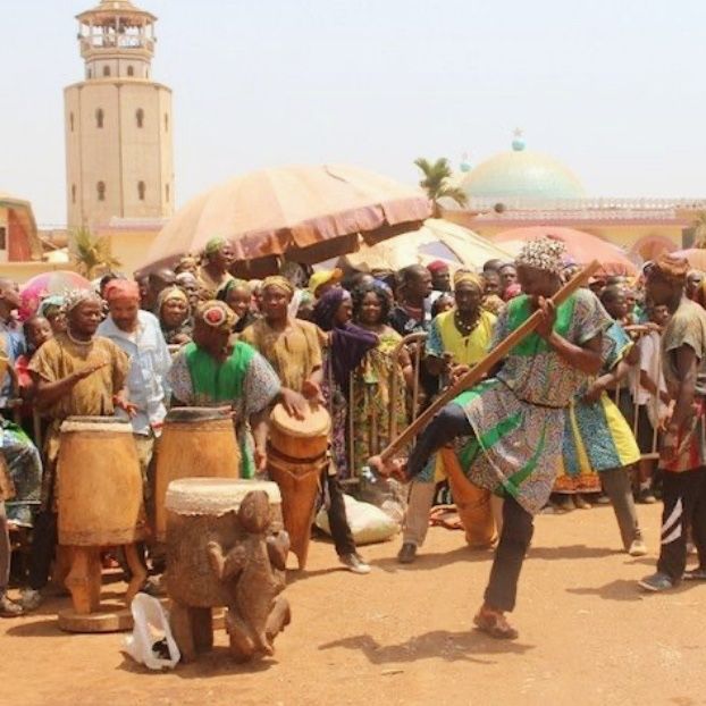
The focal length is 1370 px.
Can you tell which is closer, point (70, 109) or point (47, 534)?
point (47, 534)

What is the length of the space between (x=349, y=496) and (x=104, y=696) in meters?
3.49

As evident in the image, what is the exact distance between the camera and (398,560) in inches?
301

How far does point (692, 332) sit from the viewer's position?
646cm

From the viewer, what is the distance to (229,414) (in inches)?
253

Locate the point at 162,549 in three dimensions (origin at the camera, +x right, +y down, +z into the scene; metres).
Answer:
(-0.93, 0.96, 6.72)

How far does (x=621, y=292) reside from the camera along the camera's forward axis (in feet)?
31.4

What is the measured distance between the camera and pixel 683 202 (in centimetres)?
4766

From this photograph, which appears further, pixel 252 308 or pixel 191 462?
pixel 252 308

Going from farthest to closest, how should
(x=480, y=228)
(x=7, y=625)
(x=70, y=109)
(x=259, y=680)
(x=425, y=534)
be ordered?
(x=70, y=109) → (x=480, y=228) → (x=425, y=534) → (x=7, y=625) → (x=259, y=680)

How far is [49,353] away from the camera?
6.57 metres

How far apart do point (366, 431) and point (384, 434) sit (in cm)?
12

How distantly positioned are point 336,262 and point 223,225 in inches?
106

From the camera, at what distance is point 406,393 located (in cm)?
907

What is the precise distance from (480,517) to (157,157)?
62.1 metres

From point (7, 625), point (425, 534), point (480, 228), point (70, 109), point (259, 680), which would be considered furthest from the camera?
point (70, 109)

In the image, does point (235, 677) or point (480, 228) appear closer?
point (235, 677)

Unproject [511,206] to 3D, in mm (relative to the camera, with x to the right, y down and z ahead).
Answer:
(5605, -5204, 48625)

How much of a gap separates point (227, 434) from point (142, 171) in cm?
6330

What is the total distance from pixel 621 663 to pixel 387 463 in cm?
130

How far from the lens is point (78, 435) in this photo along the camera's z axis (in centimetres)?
629

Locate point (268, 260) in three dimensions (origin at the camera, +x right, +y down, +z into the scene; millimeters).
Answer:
(-691, -756, 11219)

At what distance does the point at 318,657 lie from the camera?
5.71m
